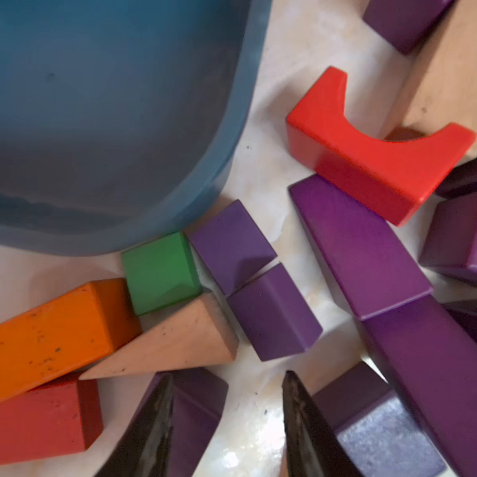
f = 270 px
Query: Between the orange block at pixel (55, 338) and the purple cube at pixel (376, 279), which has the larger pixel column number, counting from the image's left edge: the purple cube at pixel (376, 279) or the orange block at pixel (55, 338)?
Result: the purple cube
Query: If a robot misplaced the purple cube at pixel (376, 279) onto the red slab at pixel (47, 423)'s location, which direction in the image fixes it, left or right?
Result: right
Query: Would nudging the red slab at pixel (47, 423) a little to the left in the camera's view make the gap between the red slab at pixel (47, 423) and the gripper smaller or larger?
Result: larger
